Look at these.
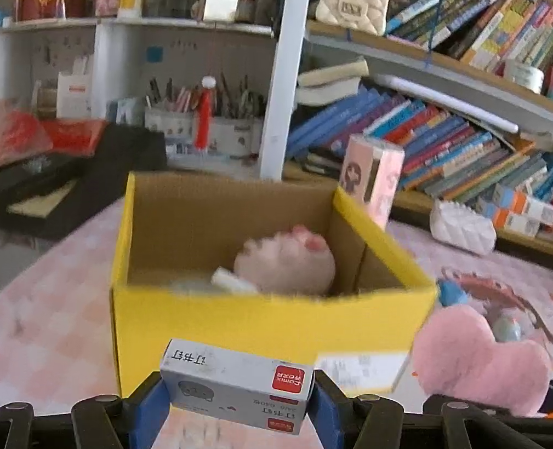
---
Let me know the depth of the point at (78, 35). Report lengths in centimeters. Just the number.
98
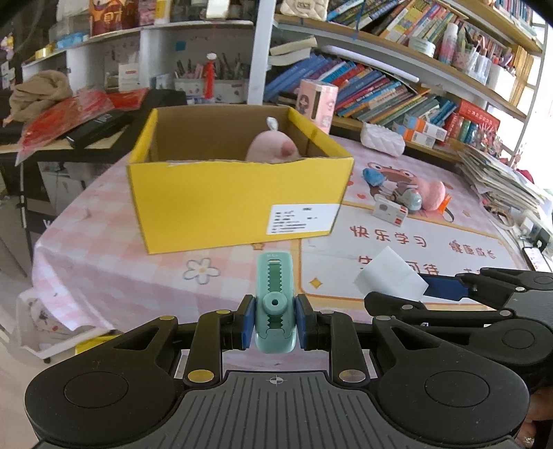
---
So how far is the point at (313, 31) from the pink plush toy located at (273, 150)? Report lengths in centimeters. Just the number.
59
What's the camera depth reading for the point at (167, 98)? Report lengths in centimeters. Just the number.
62
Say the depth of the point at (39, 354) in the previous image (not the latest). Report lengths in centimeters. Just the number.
30
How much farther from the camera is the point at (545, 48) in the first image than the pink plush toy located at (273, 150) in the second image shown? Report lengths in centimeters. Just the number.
33
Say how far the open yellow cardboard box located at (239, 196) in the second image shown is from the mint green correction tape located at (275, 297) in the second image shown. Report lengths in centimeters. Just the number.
16
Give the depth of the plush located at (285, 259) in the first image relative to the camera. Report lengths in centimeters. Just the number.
41
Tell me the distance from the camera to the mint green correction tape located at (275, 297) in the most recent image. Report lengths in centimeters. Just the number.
13
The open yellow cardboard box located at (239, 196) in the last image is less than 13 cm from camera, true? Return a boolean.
False
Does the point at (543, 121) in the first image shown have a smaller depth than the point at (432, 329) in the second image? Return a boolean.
False
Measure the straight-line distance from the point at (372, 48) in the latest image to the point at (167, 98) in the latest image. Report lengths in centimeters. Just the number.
64
